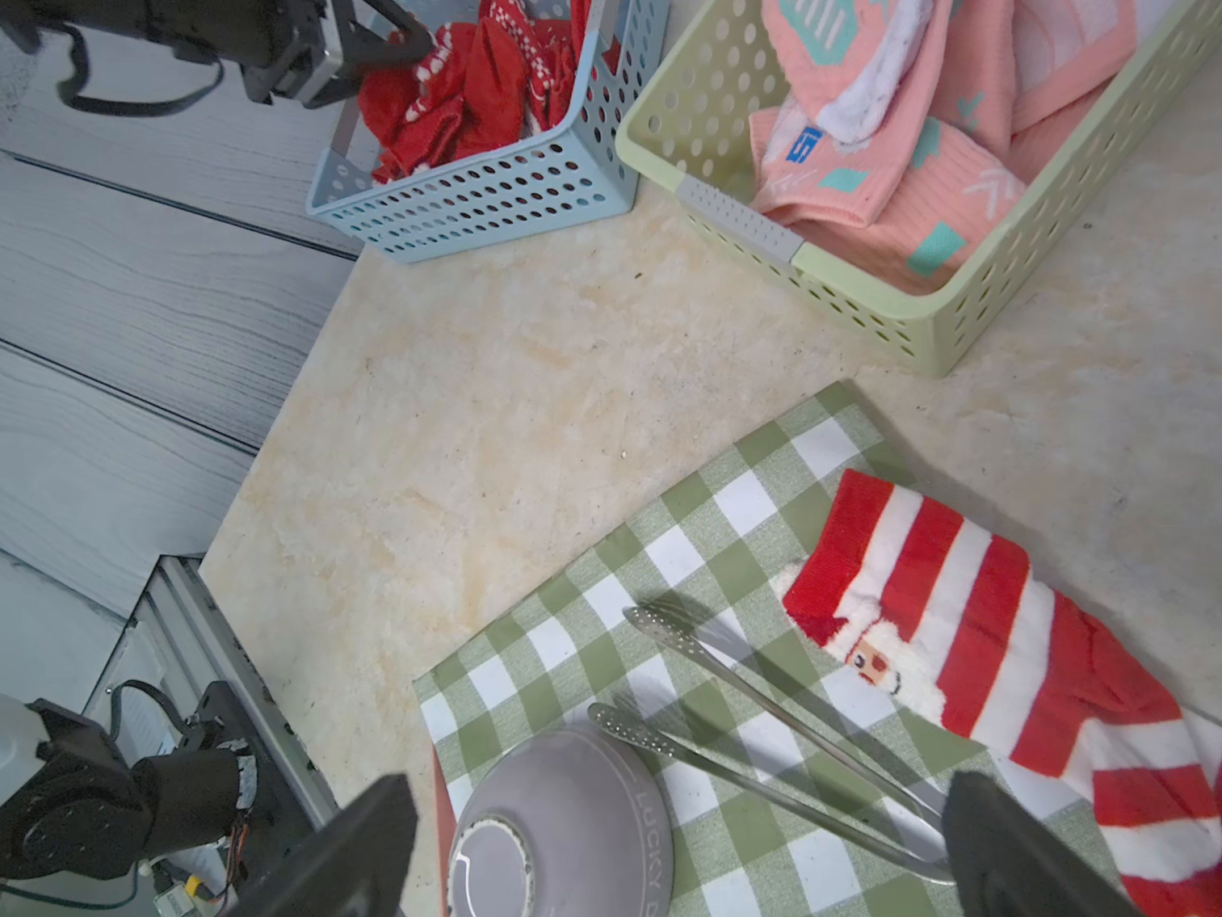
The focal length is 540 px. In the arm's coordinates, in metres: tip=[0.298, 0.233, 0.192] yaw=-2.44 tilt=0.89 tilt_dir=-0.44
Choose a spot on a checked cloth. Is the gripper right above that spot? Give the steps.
Checked cloth: at (590, 630)
Going straight down, the gripper lands at: (863, 718)
Gap right in the image ~ -0.148 m
Gap up in the image ~ 0.037 m
Image right, in the arm's axes = (cos(yaw), sin(yaw)) = (cos(-2.44), sin(-2.44)) = (-0.764, -0.645)
Image up, in the arm's axes = (-sin(yaw), cos(yaw)) = (0.645, -0.764)
Move = gap right * image right + gap up * image up = -0.148 * (-0.764, -0.645) + 0.037 * (0.645, -0.764) = (0.137, 0.067) m
New position = tip + move = (0.298, 0.233) + (0.137, 0.067) = (0.435, 0.300) m
Length of the move = sqrt(0.137**2 + 0.067**2) = 0.153 m
Lined up (within 0.02 m)? 0.153 >= 0.02, so no
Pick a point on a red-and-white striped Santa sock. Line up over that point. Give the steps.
Red-and-white striped Santa sock: at (968, 624)
Going straight down, the gripper lands at: (863, 718)
Gap right in the image ~ 0.047 m
Gap up in the image ~ 0.035 m
Image right, in the arm's axes = (cos(yaw), sin(yaw)) = (cos(-2.44), sin(-2.44)) = (-0.764, -0.645)
Image up, in the arm's axes = (-sin(yaw), cos(yaw)) = (0.645, -0.764)
Move = gap right * image right + gap up * image up = 0.047 * (-0.764, -0.645) + 0.035 * (0.645, -0.764) = (-0.013, -0.057) m
New position = tip + move = (0.298, 0.233) + (-0.013, -0.057) = (0.285, 0.176) m
Length of the move = sqrt((-0.013)**2 + (-0.057)**2) = 0.058 m
Lined up to begin with (within 0.02 m)? 0.058 >= 0.02, so no
